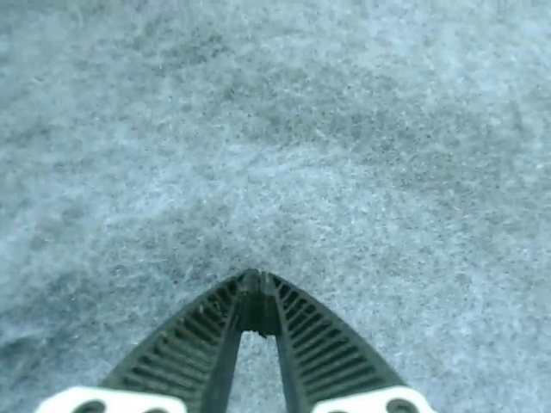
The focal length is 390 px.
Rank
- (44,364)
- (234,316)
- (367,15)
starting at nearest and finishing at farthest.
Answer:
1. (234,316)
2. (44,364)
3. (367,15)

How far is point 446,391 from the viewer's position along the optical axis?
14.4cm

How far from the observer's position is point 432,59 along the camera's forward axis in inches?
6.96

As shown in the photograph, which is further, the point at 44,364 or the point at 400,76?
the point at 400,76

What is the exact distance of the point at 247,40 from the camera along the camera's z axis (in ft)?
0.57

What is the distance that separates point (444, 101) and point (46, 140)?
0.550 ft

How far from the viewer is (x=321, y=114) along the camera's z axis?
6.59 inches

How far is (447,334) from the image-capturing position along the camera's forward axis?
0.488 feet

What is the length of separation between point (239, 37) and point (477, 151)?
0.378 ft

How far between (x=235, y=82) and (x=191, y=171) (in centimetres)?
4.5

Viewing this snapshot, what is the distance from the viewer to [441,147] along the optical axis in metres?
0.17

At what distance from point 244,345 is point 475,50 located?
0.17 meters

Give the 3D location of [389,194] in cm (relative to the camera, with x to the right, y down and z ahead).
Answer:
(4.3, -0.5, 16.3)

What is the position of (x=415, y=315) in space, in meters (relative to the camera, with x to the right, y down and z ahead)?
(0.050, 0.042, 0.150)

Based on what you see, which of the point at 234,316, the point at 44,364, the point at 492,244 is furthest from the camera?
the point at 492,244

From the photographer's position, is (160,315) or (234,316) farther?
(160,315)

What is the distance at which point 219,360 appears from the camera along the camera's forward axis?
9.0cm

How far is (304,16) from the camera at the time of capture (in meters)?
0.18

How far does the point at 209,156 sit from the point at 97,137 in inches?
1.82

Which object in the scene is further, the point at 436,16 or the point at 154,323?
the point at 436,16

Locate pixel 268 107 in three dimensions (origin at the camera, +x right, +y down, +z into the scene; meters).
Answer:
(-0.008, -0.043, 0.168)

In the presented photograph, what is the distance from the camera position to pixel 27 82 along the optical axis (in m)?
0.16

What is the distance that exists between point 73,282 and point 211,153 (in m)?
0.07
